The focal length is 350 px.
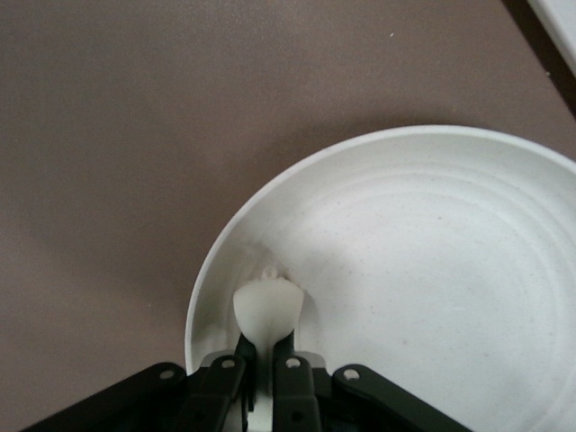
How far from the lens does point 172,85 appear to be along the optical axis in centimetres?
15.2

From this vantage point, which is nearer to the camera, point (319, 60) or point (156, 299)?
point (319, 60)

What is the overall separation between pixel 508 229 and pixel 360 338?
8.2 centimetres

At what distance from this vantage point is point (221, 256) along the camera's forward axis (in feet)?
0.463

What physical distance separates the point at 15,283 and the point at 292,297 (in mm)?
145

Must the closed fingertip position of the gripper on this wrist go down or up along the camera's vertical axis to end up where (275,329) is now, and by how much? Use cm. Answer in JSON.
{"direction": "up", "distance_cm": 2.0}

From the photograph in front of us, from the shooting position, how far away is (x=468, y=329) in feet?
0.529

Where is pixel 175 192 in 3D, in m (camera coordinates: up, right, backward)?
(0.013, -0.053, -0.162)

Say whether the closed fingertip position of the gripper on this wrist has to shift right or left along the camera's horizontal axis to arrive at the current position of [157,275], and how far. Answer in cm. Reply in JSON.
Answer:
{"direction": "left", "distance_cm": 5.6}

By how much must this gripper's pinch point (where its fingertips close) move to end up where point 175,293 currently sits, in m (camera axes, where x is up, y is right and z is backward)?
(0.026, -0.047, -0.008)

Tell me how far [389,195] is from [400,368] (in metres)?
0.085

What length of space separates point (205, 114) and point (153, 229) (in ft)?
0.195

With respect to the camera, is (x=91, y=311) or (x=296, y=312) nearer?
(x=296, y=312)

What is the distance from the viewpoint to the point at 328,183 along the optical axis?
0.143 m

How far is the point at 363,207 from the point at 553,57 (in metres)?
0.096

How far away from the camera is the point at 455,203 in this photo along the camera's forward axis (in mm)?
148

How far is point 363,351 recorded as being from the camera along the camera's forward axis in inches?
6.62

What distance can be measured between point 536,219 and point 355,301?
84 millimetres

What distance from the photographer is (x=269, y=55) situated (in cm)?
14.6

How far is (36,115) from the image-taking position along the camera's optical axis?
0.158 m

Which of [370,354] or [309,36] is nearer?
[309,36]

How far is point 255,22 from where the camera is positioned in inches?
5.67

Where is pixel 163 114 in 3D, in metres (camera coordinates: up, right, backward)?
(0.047, -0.057, -0.155)

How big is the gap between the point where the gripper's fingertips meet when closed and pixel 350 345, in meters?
0.039

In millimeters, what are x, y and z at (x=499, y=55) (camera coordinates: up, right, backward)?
(67, 85, -140)
